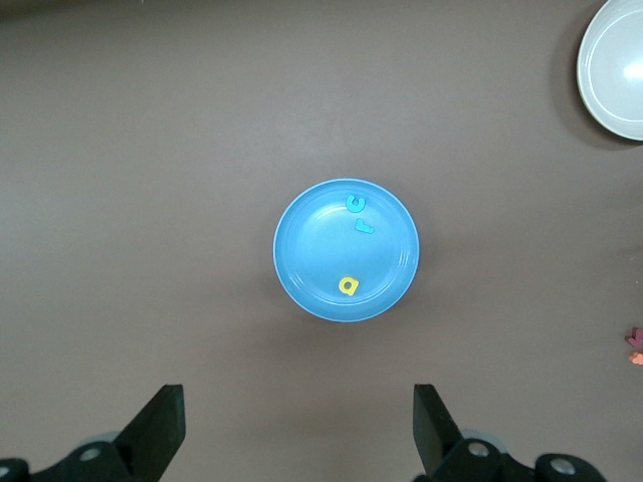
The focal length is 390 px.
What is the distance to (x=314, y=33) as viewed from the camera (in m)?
0.510

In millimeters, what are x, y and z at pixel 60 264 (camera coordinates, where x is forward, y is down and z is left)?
(564, 28, 386)

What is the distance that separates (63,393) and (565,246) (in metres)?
0.776

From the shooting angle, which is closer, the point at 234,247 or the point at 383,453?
the point at 234,247

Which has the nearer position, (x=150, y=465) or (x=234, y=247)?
(x=150, y=465)

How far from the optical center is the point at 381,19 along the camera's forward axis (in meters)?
0.505

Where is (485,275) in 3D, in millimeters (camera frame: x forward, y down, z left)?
(553, 43, -229)

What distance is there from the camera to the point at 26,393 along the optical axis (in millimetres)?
596

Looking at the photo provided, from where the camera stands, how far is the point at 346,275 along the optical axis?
21.78 inches

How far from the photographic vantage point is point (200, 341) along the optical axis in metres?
0.577

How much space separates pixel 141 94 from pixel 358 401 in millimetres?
536

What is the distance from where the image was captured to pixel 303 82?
1.704 feet

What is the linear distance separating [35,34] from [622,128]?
784 mm

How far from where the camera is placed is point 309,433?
0.594 metres

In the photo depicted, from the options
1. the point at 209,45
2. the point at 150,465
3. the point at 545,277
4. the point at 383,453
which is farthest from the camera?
the point at 383,453

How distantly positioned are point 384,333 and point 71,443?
0.519 m

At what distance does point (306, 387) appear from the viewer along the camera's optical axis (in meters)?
0.583

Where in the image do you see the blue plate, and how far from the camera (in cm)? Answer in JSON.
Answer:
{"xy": [302, 215], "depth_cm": 53.9}
